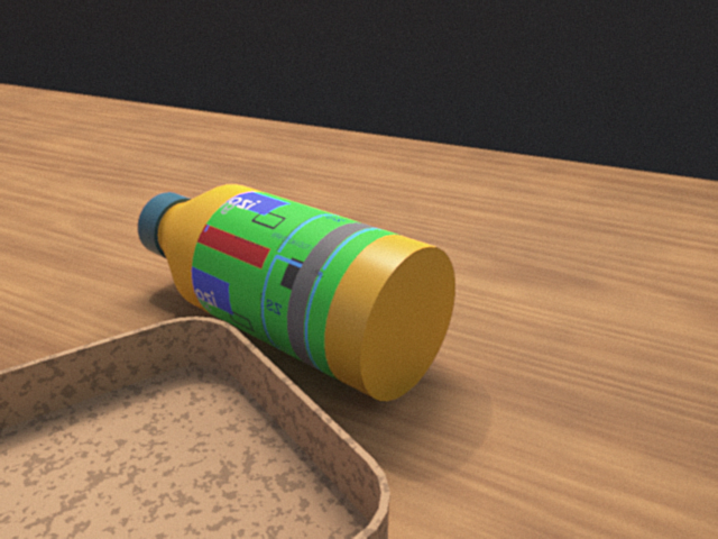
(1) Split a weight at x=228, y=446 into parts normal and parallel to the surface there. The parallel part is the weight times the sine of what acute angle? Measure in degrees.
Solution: ~0°
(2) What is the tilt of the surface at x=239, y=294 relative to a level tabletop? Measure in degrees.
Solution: ~84°
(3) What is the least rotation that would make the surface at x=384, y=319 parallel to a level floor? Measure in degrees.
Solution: ~90°
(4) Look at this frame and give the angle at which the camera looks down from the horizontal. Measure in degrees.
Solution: ~26°
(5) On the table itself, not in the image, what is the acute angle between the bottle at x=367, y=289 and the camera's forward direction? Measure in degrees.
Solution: ~51°
